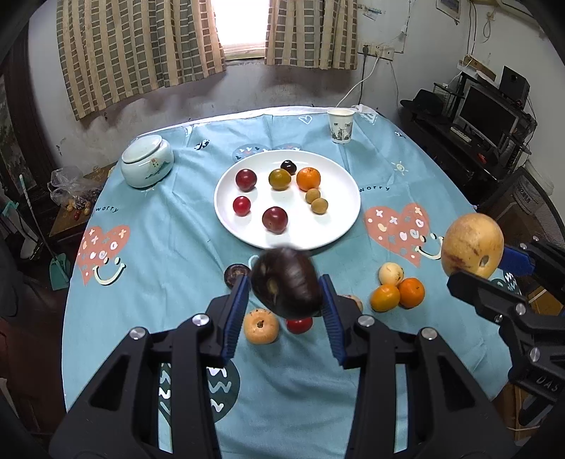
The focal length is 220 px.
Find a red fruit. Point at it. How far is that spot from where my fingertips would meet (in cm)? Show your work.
Where the fingertips would meet: pixel (281, 280), depth ~ 13.1 cm
Red fruit: pixel (246, 179), depth ~ 38.7 cm
Ahead = object depth - fingertip depth = 38.7 - 13.1 = 25.6 cm
Right of the fingertips ~ -6.5 cm
Down from the fingertips ~ -11.6 cm
Distance = sqrt(ahead**2 + right**2 + down**2) = sqrt(25.6**2 + (-6.5)**2 + (-11.6)**2) = 28.8 cm
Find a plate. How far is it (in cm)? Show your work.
Pixel: (309, 231)
Edge pixels: (214, 196), (360, 202)
Size in the image = sqrt((360 - 214)**2 + (202 - 196)**2) = 146 px
Real size ~ 25.2 cm
Depth = focal length * real size / size in the image = 220 * 25.2 / 146 = 38.0 cm
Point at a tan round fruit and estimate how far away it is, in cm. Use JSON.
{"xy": [260, 324], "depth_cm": 23.8}
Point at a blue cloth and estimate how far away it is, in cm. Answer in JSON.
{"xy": [283, 399], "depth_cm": 19.5}
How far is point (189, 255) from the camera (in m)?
0.321
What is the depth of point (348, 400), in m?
0.190
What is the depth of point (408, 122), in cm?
111.4
